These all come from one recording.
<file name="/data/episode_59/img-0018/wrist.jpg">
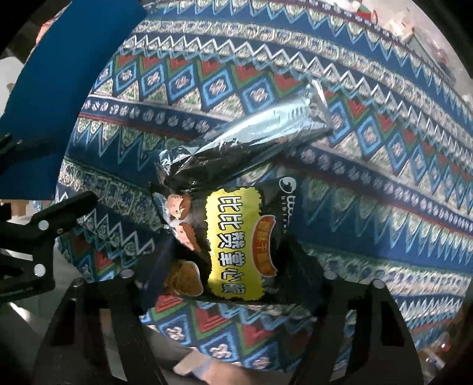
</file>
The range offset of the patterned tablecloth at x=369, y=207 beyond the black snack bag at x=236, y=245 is 0.023 metres.
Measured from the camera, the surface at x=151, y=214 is 0.128 metres away.
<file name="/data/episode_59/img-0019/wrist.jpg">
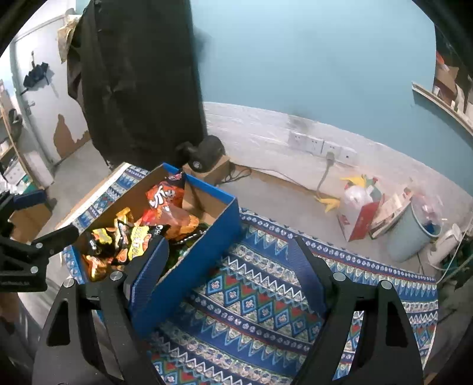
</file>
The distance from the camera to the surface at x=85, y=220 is 0.450 metres.
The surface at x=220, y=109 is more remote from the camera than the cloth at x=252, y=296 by 0.625 metres.
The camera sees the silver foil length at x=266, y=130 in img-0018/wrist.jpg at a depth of 0.115 metres.
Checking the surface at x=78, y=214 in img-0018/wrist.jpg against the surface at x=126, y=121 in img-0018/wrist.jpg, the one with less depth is the surface at x=78, y=214 in img-0018/wrist.jpg.
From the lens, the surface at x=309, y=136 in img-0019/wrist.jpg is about 0.760 metres away.
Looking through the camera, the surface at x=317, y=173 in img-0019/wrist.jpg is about 0.852 metres away.
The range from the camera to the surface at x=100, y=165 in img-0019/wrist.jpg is 1.385 metres.
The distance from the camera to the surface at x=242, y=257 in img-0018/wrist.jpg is 0.082 metres.
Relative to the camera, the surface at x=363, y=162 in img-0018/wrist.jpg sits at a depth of 0.110 metres.
